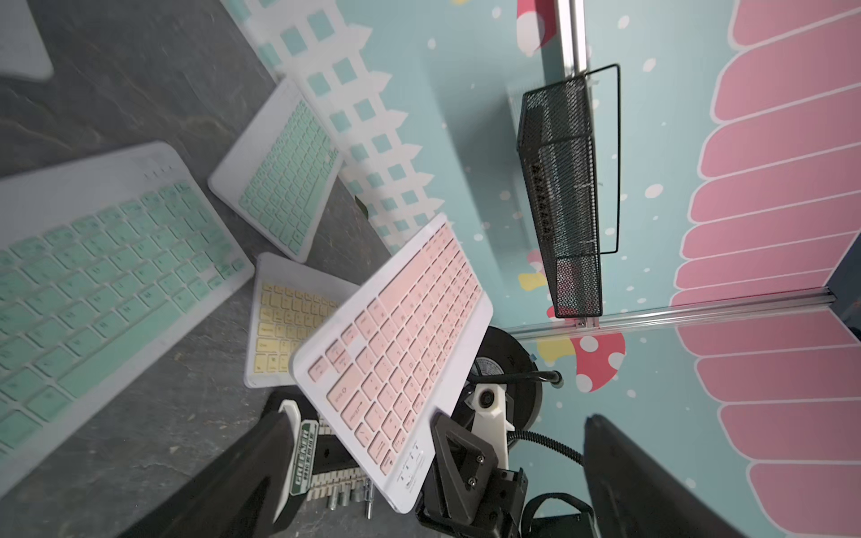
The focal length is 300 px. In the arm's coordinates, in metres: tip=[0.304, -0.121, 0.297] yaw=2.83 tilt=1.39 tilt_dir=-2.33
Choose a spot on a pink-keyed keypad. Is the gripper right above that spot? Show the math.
Pink-keyed keypad: pixel (396, 344)
Where the gripper would land: (11, 461)
Gap right in the picture ≈ 0.118 m
Gap up in the picture ≈ 0.081 m
Picture right, in the arm's axes = (cos(yaw), sin(yaw)) = (cos(2.83), sin(2.83)) = (-0.952, 0.307)
Picture up, in the arm's axes = (-sin(yaw), cos(yaw)) = (-0.307, -0.952)
Move = gap right · picture right + gap up · picture up = 0.118 · (-0.952, 0.307) + 0.081 · (-0.307, -0.952) = (-0.137, -0.041) m
Goal = tip + move = (0.304, -0.121) + (-0.137, -0.041) = (0.167, -0.162) m
Length of the move = √((-0.137)² + (-0.041)²) = 0.143 m
Lined up (within 0.02 m)? 0.143 ≥ 0.02, so no
